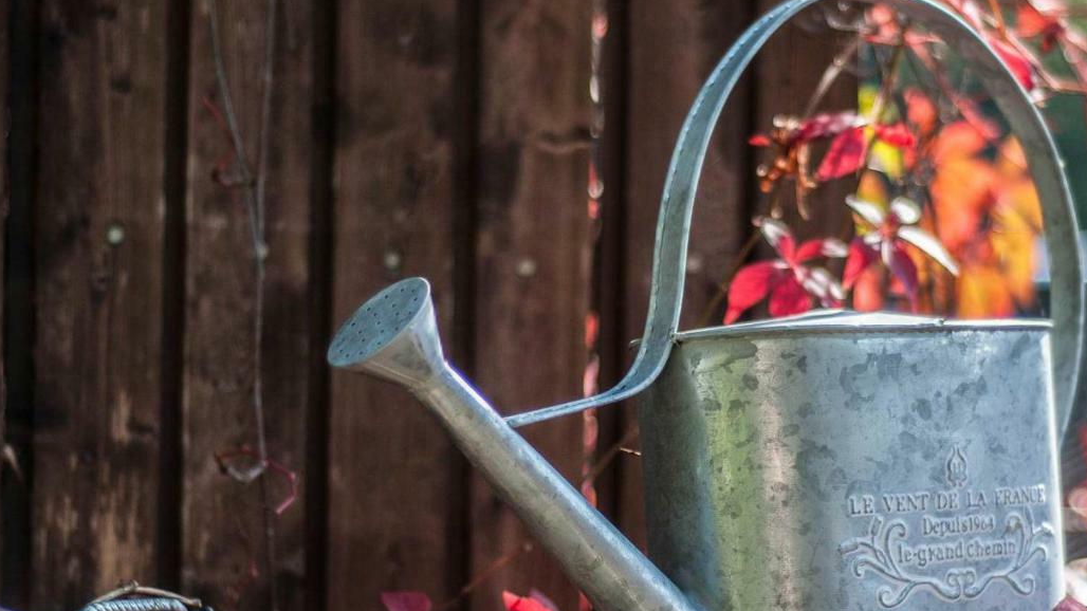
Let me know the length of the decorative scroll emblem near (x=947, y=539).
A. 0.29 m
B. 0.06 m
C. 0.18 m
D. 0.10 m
D
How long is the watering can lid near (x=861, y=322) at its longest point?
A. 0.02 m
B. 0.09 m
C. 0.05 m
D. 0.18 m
D
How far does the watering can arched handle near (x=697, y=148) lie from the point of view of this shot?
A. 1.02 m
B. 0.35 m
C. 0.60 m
A
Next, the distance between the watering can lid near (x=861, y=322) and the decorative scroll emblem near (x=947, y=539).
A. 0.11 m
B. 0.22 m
A
